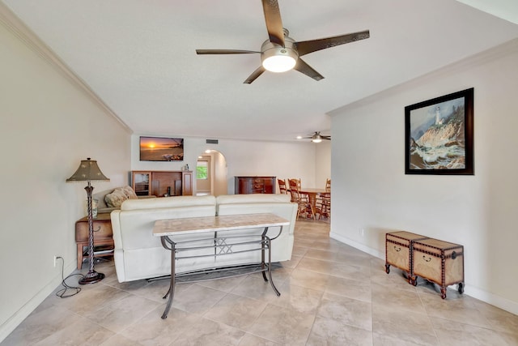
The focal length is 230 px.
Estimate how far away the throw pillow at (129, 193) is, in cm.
487.9
